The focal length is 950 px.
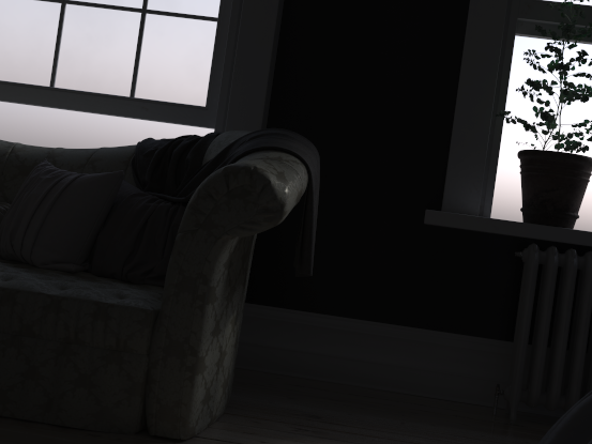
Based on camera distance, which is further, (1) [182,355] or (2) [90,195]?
(2) [90,195]

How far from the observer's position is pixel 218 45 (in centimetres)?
482

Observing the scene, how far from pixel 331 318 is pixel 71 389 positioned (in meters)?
1.83

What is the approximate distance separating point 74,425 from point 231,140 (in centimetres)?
136

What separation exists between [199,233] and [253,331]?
5.68 ft

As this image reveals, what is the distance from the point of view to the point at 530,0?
14.9 ft

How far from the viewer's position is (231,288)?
342 cm

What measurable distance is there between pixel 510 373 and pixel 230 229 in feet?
6.33

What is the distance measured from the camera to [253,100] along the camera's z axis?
15.4 feet

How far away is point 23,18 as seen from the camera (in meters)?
4.99

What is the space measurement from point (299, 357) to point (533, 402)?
1176 mm

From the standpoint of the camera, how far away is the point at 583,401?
2101 millimetres

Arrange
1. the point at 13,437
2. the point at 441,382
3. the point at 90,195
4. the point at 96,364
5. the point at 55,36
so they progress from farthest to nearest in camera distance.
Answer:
the point at 55,36 > the point at 441,382 > the point at 90,195 > the point at 96,364 > the point at 13,437

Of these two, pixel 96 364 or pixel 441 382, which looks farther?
pixel 441 382

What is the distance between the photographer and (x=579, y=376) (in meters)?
4.23

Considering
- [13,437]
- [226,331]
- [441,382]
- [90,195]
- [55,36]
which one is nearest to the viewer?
[13,437]

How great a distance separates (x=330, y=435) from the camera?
3540 millimetres

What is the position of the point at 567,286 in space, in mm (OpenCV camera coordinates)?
(1230, 291, 4242)

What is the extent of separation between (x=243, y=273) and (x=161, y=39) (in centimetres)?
180

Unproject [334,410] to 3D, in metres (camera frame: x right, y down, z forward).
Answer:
(0.16, 0.80, 4.04)

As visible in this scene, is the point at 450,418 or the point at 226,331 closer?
the point at 226,331

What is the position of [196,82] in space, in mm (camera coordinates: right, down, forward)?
(-505, -709, 4861)

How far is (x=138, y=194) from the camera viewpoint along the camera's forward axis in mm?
3932
